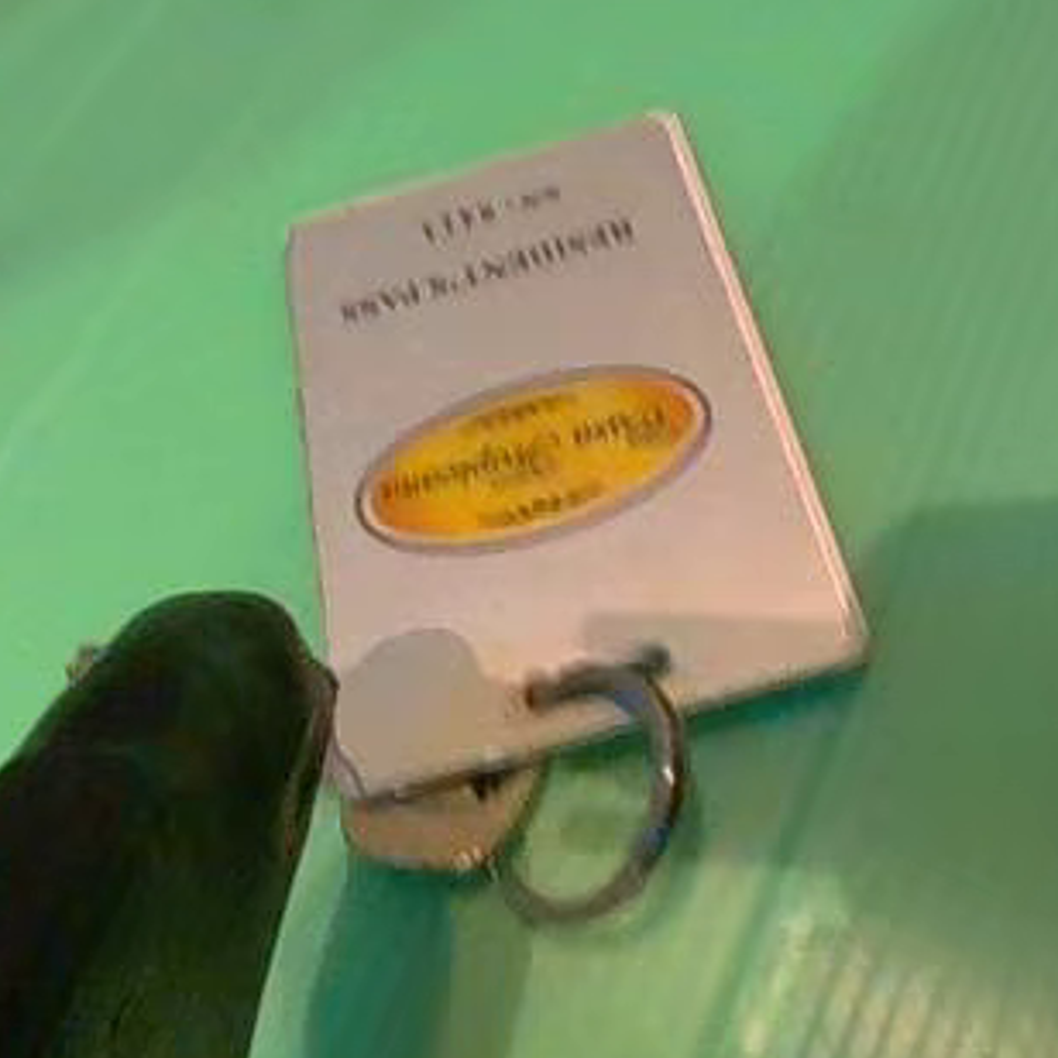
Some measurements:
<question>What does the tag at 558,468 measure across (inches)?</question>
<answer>1.8 in</answer>
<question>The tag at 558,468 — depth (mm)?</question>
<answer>133 mm</answer>
